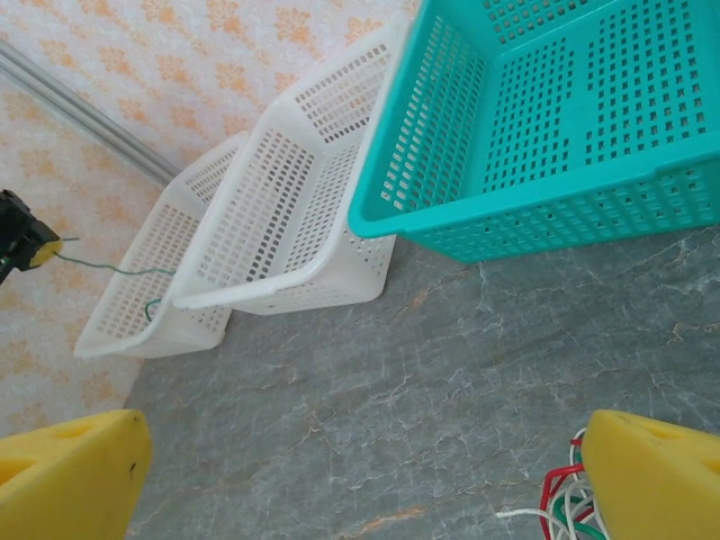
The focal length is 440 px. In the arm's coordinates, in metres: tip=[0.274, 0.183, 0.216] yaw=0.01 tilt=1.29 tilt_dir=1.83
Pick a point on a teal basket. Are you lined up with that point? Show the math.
Teal basket: at (546, 124)
Where the gripper would land if it went straight down: below the picture
Gap right in the picture ≈ 0.054 m
Gap up in the picture ≈ 0.327 m
Picture right, in the arm's axes = (cos(yaw), sin(yaw)) = (cos(0.01), sin(0.01)) = (1.000, 0.010)
Picture up, in the arm's axes = (-sin(yaw), cos(yaw)) = (-0.010, 1.000)
Move = gap right · picture right + gap up · picture up = 0.054 · (1.000, 0.010) + 0.327 · (-0.010, 1.000) = (0.051, 0.328) m
Goal = tip + move = (0.274, 0.183) + (0.051, 0.328) = (0.325, 0.511) m
Distance to move = √(0.051² + 0.328²) = 0.332 m
Lined up (within 0.02 m)? 0.332 ≥ 0.02, so no
